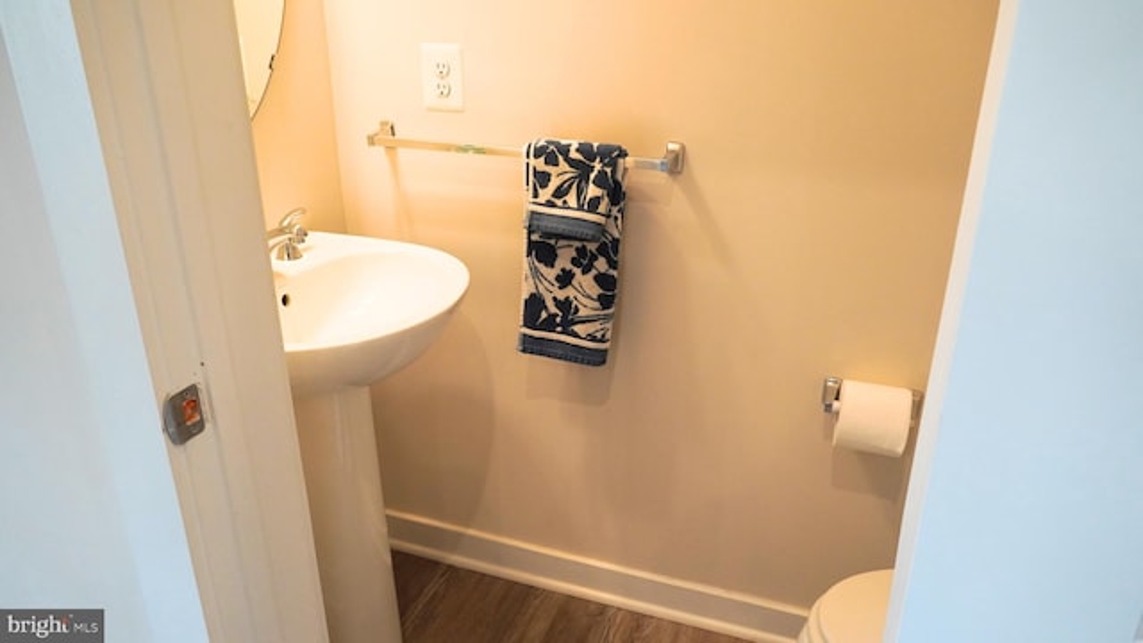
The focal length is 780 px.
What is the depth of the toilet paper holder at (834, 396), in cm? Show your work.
Opposite edges: (821, 394), (922, 409)
Real size ~ 21.2 cm
Apparent size = sqrt((922 - 821)**2 + (409 - 394)**2) = 102 px
Depth = focal length * real size / apparent size = 780 * 21.2 / 102 = 162.1 cm
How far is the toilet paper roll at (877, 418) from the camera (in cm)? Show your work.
Opposite edges: (833, 408), (912, 421)
Real size ~ 15.7 cm
Apparent size = sqrt((912 - 833)**2 + (421 - 408)**2) = 80 px
Depth = focal length * real size / apparent size = 780 * 15.7 / 80 = 153.1 cm
